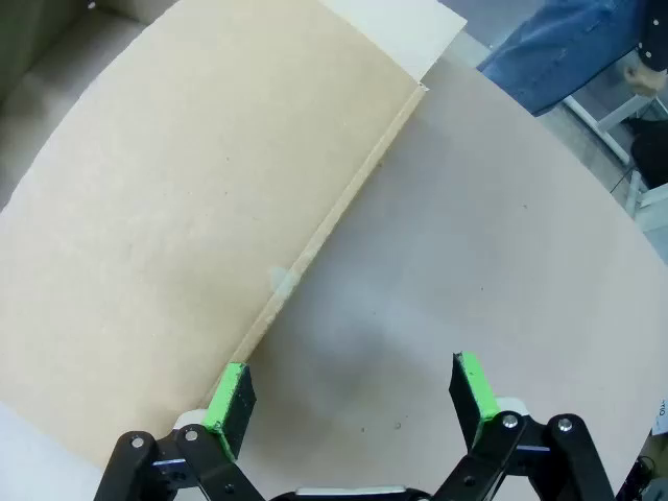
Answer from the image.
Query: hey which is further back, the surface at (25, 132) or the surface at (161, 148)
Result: The surface at (25, 132).
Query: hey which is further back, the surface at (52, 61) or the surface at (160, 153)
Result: The surface at (52, 61).
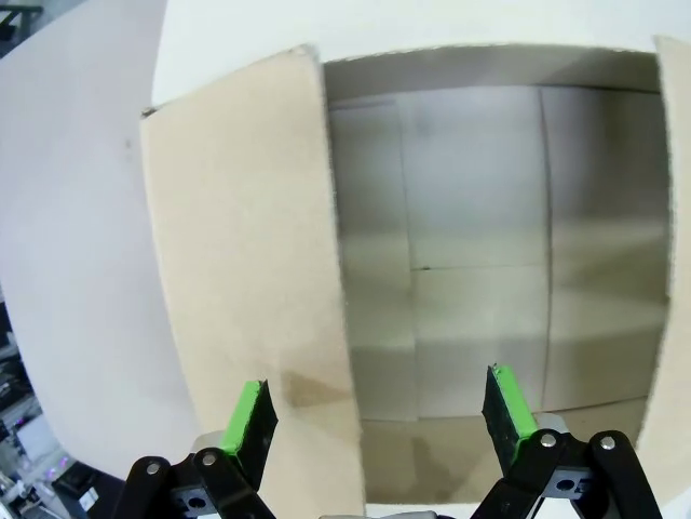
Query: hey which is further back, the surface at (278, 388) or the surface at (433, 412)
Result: The surface at (433, 412).
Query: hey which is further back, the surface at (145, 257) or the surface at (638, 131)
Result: The surface at (145, 257).
